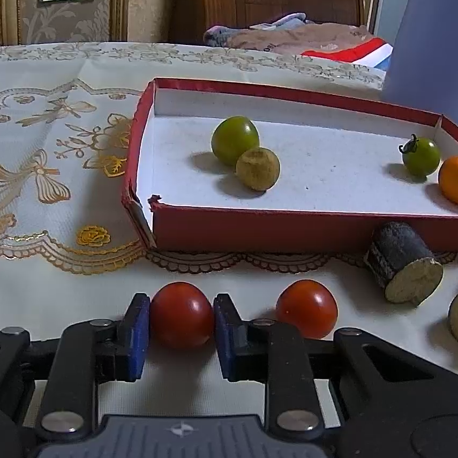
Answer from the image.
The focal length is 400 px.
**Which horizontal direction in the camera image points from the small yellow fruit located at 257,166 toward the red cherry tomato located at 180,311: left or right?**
left

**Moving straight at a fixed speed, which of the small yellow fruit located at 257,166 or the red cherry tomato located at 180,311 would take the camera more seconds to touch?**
the small yellow fruit

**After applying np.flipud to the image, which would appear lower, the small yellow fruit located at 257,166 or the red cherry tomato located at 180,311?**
the small yellow fruit

